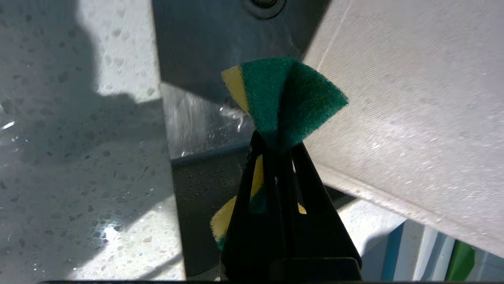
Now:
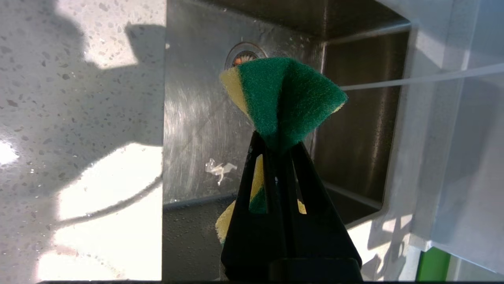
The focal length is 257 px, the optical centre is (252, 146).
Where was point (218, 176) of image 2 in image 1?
[236, 121]
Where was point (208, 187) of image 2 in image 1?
[225, 135]
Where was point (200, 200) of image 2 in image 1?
[218, 151]
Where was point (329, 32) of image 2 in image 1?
out of view
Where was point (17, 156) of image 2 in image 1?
out of view
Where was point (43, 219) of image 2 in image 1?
out of view
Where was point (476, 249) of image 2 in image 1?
out of view
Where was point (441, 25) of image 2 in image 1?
out of view
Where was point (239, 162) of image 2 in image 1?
hidden
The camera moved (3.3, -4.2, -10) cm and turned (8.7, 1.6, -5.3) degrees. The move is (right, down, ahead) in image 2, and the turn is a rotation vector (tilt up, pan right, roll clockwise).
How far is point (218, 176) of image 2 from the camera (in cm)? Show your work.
Same point in image 1: (236, 121)
Lens distortion: small
Corrected for the turn = (236, 121) rotated by (-8.7, -1.6, 5.3) degrees = (229, 158)
Disparity in y = 158 - 176 = -18 px
Pixels from centre = 158 - 146 = 12 px
Depth = (focal length * move down - pixels from centre * move ahead) / disparity = (257 * (-4.2) - 12 * (-10)) / (-18) = (-1079.4 - (-120)) / (-18) = -959.4 / (-18) = 53.3 cm
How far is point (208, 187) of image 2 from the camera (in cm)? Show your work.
Same point in image 1: (225, 135)
Lens distortion: small
Corrected for the turn = (225, 135) rotated by (-8.7, -1.6, 5.3) degrees = (217, 171)
Disparity in y = 171 - 187 = -16 px
Pixels from centre = 171 - 146 = 25 px
Depth = (focal length * move down - pixels from centre * move ahead) / disparity = (257 * (-4.2) - 25 * (-10)) / (-16) = (-1079.4 - (-250)) / (-16) = -829.4 / (-16) = 51.8 cm
